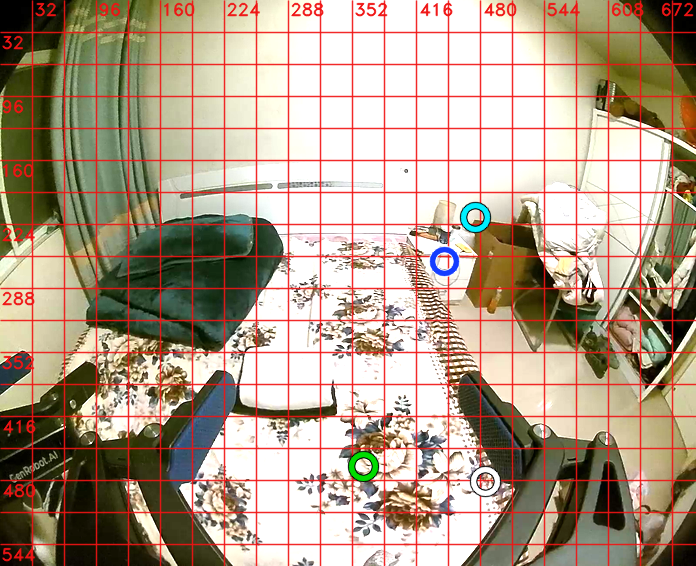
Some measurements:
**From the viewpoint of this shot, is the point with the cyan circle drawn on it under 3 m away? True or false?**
true

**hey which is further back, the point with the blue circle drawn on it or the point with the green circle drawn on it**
the point with the blue circle drawn on it

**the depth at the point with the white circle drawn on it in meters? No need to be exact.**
0.6 m

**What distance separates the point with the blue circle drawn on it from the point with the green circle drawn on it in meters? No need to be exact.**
1.6 m

